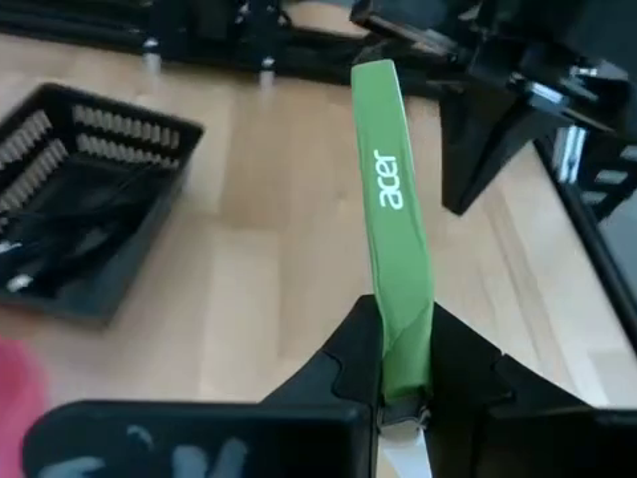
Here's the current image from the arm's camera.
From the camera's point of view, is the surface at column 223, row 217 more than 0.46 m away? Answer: nope
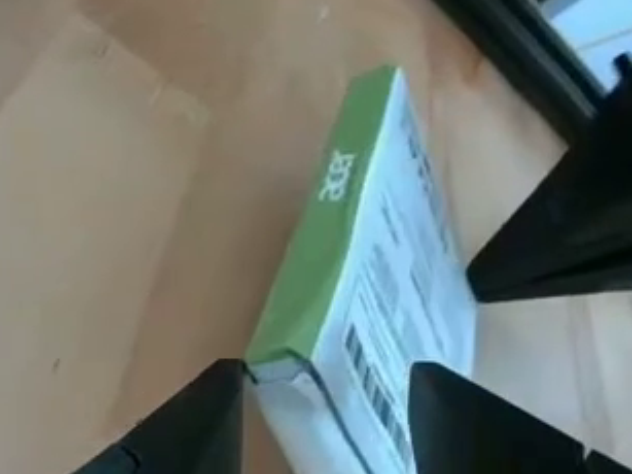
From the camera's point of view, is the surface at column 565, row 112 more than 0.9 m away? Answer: nope
